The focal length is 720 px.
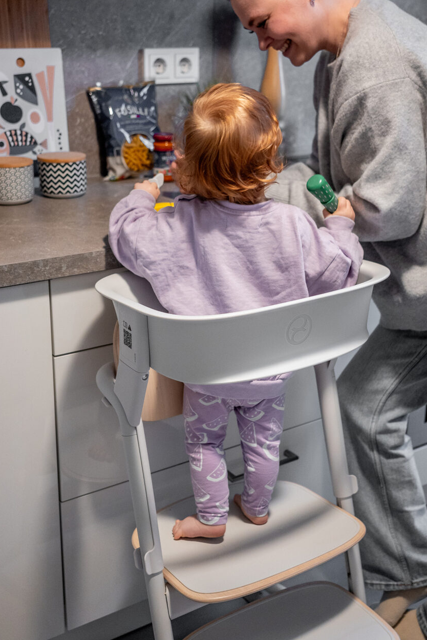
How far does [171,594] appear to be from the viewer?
154 centimetres

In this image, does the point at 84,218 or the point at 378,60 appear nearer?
the point at 378,60

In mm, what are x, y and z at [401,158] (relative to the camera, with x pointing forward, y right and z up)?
(1170, 305, 263)

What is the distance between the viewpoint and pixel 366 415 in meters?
1.52

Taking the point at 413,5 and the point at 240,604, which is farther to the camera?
the point at 413,5

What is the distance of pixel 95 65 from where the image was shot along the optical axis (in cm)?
174

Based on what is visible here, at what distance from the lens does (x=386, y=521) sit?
158cm

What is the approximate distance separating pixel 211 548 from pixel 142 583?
16.2 inches

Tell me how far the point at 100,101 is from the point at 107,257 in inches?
26.2

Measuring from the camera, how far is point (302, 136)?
212 centimetres

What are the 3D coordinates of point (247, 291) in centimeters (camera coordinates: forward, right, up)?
(109, 5, 4)

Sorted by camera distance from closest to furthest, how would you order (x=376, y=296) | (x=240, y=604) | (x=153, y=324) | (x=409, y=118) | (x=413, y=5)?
(x=153, y=324) → (x=409, y=118) → (x=376, y=296) → (x=240, y=604) → (x=413, y=5)

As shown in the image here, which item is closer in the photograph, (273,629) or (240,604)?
(273,629)

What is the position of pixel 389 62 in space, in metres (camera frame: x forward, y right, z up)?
(1.16, 0.29, 0.42)

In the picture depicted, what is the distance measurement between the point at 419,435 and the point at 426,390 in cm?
45

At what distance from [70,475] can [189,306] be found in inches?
19.1

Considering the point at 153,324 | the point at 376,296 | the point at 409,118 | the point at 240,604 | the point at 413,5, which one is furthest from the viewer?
the point at 413,5

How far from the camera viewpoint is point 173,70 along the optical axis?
1.86 m

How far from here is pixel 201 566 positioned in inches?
45.4

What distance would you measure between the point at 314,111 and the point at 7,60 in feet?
2.99

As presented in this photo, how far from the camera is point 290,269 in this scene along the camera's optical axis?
42.3 inches

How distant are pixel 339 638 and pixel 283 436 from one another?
474 mm

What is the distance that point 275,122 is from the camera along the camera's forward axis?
3.43 feet
